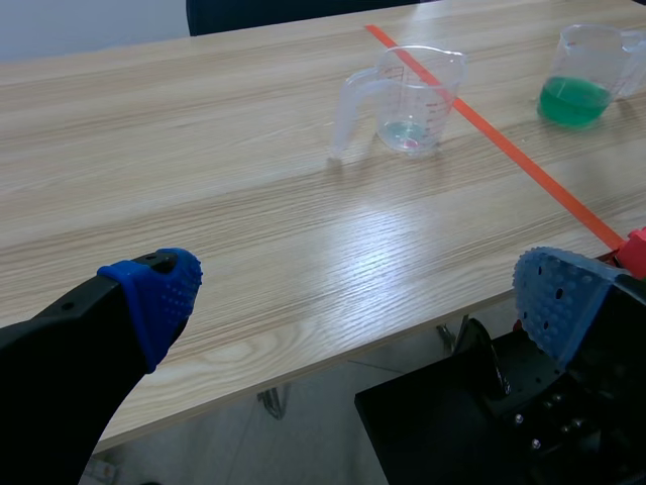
The green-liquid cup at <584, 76> has a depth from the camera of 440 mm.
Measured from the camera, the spot at pixel <551, 151> is 450 mm away.
The z-distance from the camera to the spot at pixel <285, 360> is 289 mm.
Weighing the spot at pixel <206, 142> against the spot at pixel <596, 254> for camera distance, the nearer is the spot at pixel <596, 254>.
Behind the spot at pixel <201, 396>, at a greater camera distance, sits the spot at pixel <447, 203>, by 124 mm.
The 3D distance between the green-liquid cup at <584, 76> and the spot at pixel <186, 134> comes to 459 mm.
